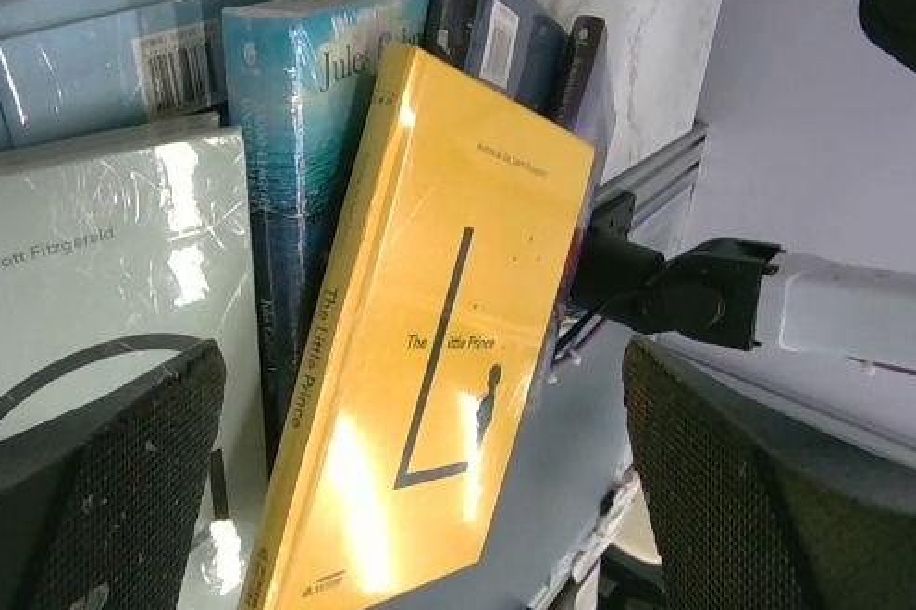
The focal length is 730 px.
Turn the image upside down: which of the dark blue book @ <487, 24> or the yellow book @ <467, 185> would now appear lower?
A: the dark blue book
B: the yellow book
A
If the picture were mirrored top-to-bottom, would the dark blue book @ <487, 24> then sit nearer the top edge than the yellow book @ <467, 185>?
A: no
B: yes
A
